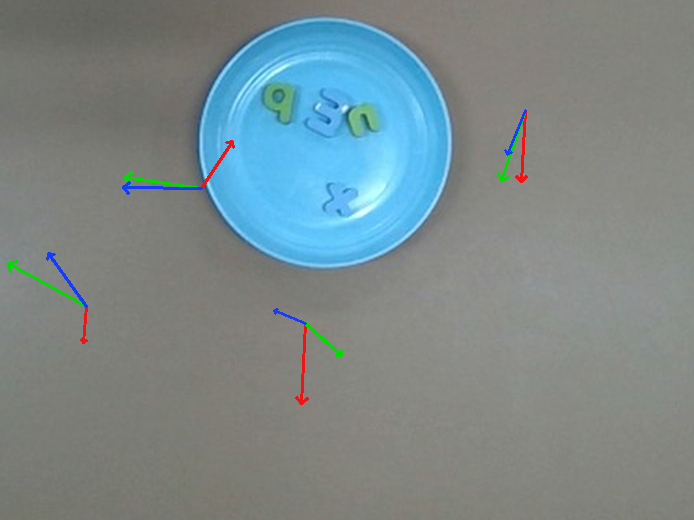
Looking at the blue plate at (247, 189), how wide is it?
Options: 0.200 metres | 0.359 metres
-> 0.200 metres
